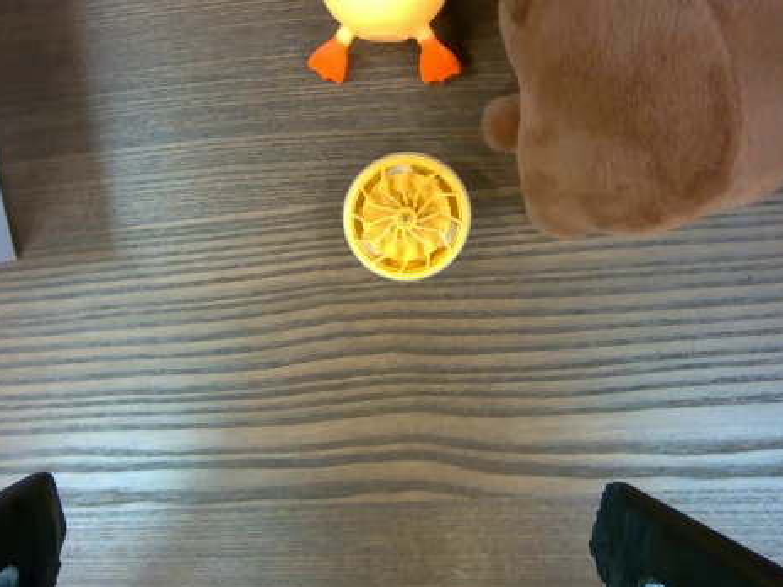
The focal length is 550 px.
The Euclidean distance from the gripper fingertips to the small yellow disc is 14.8 cm.
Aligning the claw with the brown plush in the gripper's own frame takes 9.3 cm right and 5.4 cm up.
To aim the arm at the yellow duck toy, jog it 1.1 cm right and 8.0 cm up.
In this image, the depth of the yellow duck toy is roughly 20.1 cm.
